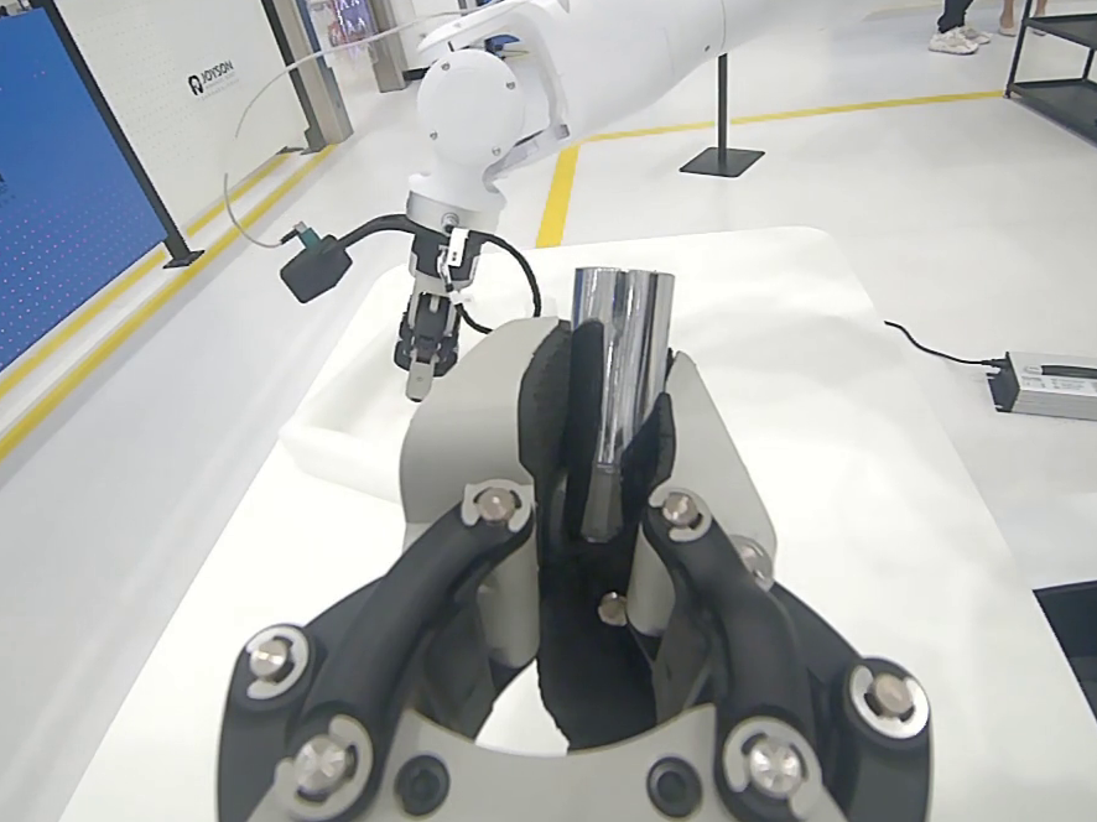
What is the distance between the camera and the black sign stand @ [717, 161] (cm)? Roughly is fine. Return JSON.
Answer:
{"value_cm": 251}
